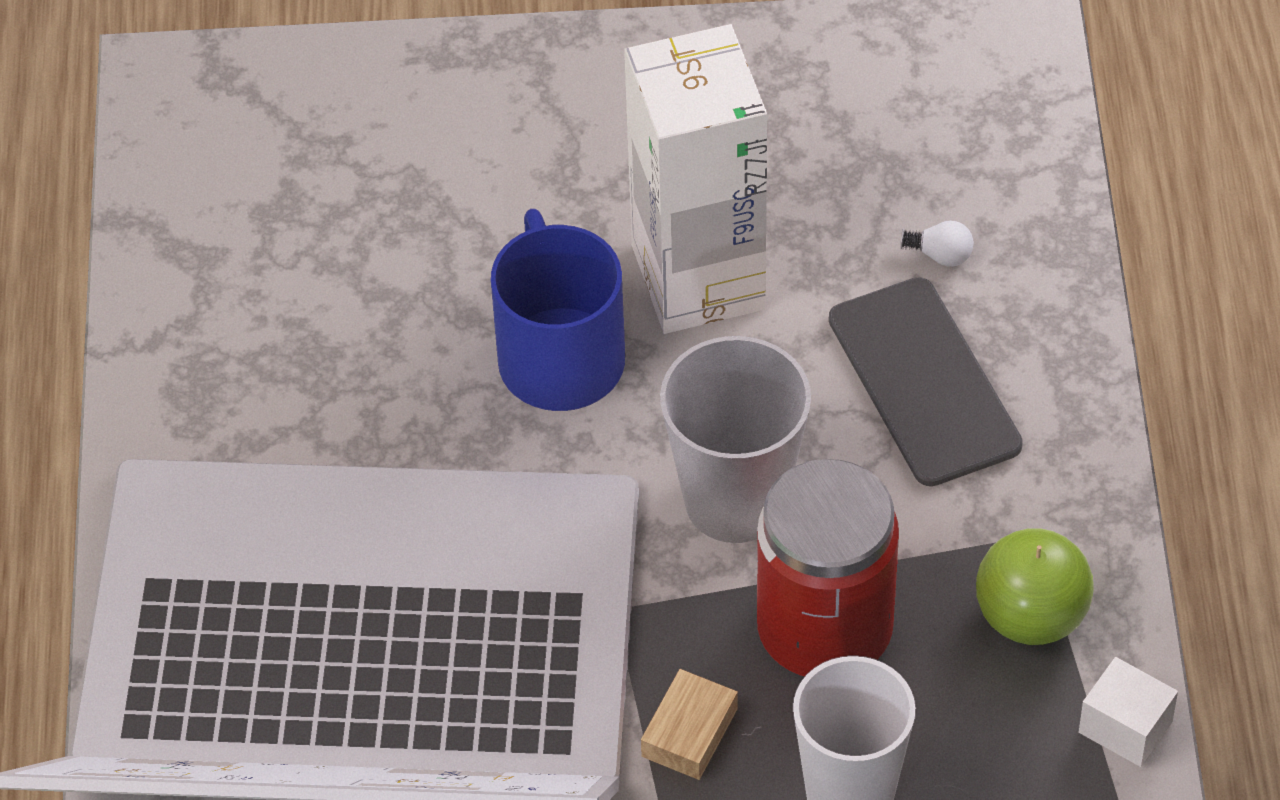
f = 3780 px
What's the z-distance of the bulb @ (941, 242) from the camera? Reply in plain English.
Measured from the camera, the bulb @ (941, 242) is 2.39 meters away.
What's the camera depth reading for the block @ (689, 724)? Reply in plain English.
The distance from the camera to the block @ (689, 724) is 2.19 meters.
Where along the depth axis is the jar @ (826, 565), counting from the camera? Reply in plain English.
The camera sees the jar @ (826, 565) at a depth of 2.13 meters.
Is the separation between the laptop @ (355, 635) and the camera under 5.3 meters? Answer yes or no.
yes
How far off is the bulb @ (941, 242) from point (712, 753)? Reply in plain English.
The actual distance between point (712, 753) and the bulb @ (941, 242) is close to 0.39 meters.
